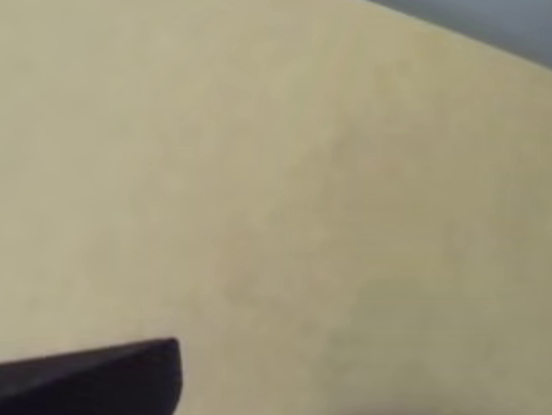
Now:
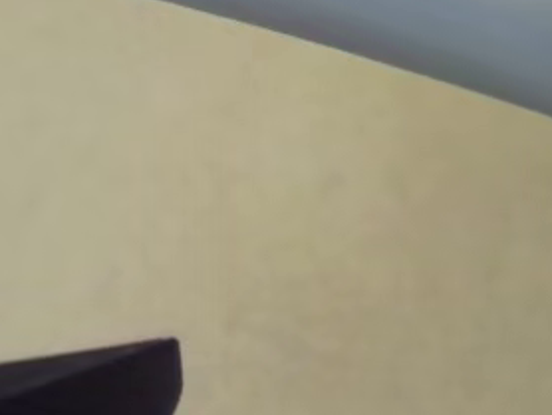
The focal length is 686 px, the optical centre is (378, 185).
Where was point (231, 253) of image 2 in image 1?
[233, 217]
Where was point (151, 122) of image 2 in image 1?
[148, 70]
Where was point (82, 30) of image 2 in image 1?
out of view
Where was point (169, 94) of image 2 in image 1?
[168, 40]
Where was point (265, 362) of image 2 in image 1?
[268, 338]
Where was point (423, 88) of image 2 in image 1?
[444, 43]
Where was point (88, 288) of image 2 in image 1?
[74, 254]
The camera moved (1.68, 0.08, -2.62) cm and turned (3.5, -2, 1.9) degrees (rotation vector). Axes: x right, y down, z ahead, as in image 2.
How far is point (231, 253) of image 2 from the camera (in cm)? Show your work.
In image 1: (233, 217)
Lens distortion: small
With the camera's turn undone = (233, 217) rotated by (-3.5, 2, -1.9) degrees = (259, 263)
Disparity in x = 259 − 231 = 28 px
Pixels from centre = 259 − 378 = -119 px
Depth = (focal length × move right − pixels from centre × move ahead) / disparity = (686 × 1.68 − (-119) × (-2.62)) / 28 = (1152.48 − 311.78) / 28 = 840.7 / 28 = 30.0 cm
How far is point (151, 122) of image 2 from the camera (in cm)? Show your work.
In image 1: (148, 70)
Lens distortion: too large to triangulate
Depth by eye ≈ 29.9 cm
